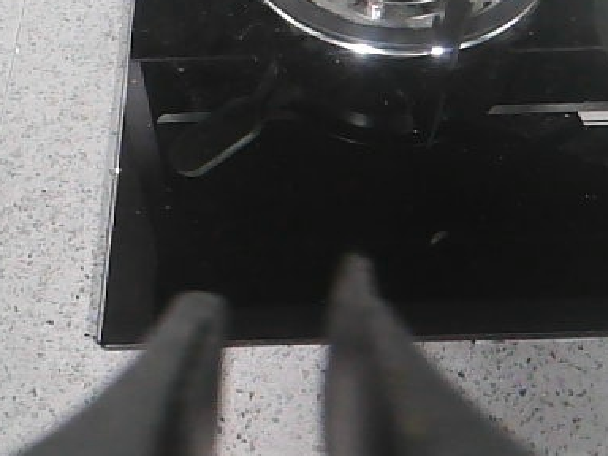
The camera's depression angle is 61 degrees.
